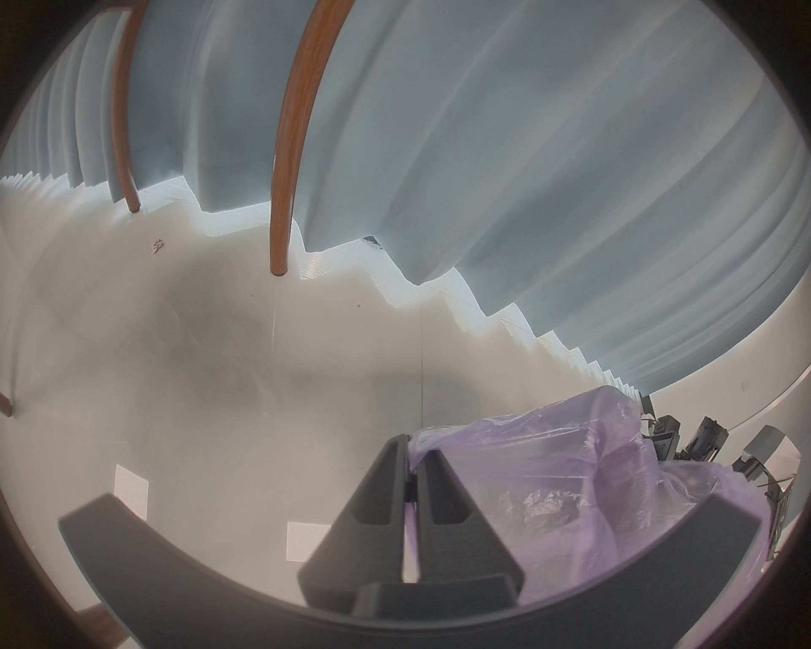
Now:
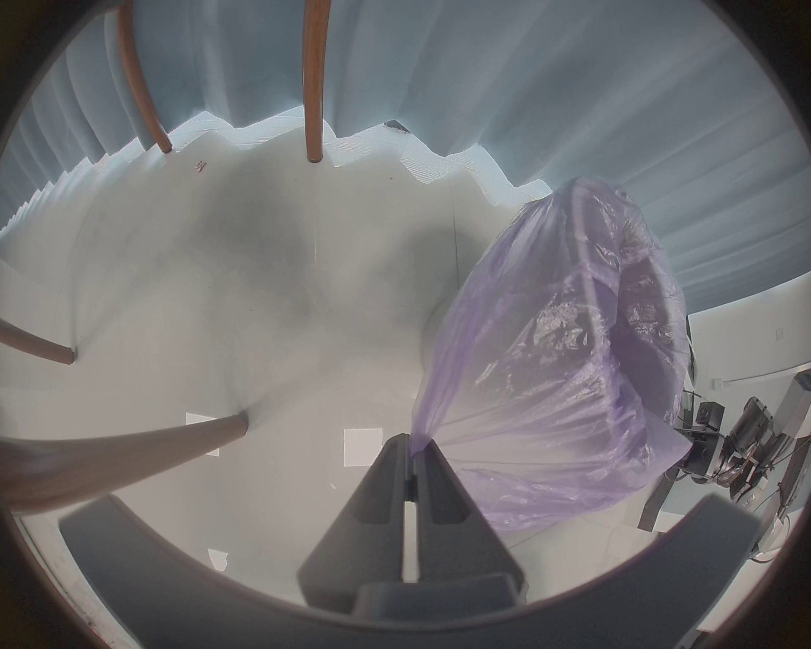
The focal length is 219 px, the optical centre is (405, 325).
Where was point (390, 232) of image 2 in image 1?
[349, 375]
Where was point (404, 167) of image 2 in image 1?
[375, 292]
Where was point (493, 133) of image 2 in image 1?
[471, 259]
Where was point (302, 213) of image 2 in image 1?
[252, 339]
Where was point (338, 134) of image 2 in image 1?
[308, 248]
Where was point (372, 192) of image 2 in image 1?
[335, 321]
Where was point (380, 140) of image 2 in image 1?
[352, 255]
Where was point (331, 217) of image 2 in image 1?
[284, 351]
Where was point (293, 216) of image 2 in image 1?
[241, 342]
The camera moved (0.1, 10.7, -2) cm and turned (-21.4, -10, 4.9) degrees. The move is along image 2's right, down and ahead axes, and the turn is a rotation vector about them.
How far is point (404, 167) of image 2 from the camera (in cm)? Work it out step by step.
In image 1: (375, 292)
Lens distortion: too large to triangulate
Depth by eye ≈ 36.9 cm
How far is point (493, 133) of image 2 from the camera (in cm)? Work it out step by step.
In image 1: (471, 259)
Lens distortion: too large to triangulate
Depth by eye ≈ 35.5 cm
